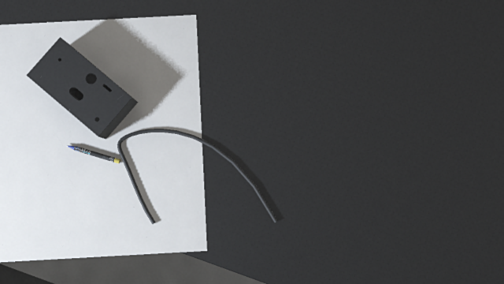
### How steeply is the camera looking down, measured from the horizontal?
85°.

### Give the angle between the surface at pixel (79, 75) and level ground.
0°.

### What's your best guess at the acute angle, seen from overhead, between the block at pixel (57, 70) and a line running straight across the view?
40°.

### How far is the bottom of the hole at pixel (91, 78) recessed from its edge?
10 mm.

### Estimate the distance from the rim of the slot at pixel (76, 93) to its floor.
27 mm.

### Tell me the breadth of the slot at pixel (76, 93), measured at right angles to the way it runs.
15 mm.

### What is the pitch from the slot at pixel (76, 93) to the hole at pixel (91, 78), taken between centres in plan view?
35 mm.

